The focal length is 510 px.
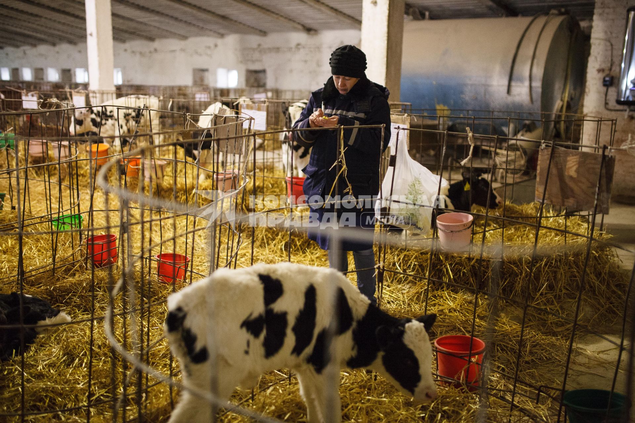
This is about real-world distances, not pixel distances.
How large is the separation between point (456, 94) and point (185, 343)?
8.91 m

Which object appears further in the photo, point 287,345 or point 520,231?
point 520,231

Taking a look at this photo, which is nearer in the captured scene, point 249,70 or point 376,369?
point 376,369

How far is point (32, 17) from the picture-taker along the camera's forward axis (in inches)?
727

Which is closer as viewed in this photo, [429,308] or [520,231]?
[429,308]

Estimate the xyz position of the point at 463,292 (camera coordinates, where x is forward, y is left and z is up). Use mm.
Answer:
(4020, -1152, -638)

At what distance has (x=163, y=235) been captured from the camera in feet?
16.3

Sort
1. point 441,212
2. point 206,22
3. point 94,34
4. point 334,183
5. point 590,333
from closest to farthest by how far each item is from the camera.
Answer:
point 334,183 < point 590,333 < point 441,212 < point 94,34 < point 206,22

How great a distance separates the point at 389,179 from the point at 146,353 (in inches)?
93.2

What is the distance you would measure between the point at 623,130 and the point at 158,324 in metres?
7.83

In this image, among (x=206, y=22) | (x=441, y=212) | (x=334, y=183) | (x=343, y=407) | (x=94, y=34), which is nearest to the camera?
(x=343, y=407)

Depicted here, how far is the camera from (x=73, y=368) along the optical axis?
269 cm

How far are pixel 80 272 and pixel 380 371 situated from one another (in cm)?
261

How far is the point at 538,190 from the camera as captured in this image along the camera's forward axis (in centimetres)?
281

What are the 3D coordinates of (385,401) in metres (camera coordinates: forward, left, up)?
(2.48, -0.33, -0.92)

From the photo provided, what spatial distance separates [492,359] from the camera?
10.3ft

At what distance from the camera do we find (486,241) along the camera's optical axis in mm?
4672

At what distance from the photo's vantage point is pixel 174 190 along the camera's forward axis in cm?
225

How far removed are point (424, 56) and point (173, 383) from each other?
939 cm

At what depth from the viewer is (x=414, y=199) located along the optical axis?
402 cm

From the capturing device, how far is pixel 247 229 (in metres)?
5.16

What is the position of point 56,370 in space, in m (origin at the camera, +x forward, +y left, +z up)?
(2.66, 1.36, -0.83)

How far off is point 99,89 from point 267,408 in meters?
9.18
